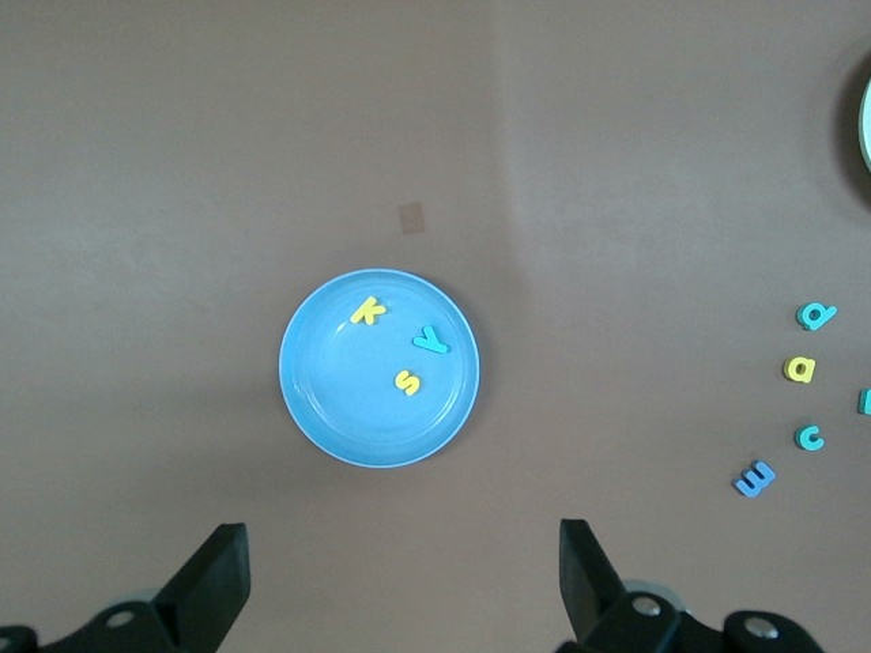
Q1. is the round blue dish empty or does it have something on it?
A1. it has a few small letters on it.

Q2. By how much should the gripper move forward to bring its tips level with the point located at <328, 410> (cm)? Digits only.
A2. 37.3

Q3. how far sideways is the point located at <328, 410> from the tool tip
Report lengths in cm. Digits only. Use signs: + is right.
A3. -10.4

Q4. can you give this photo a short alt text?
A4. colorful toy letters scattered on and around a blue plate, with black gripper fingers at the bottom edge.

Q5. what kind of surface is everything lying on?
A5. a plain grayish-brown surface

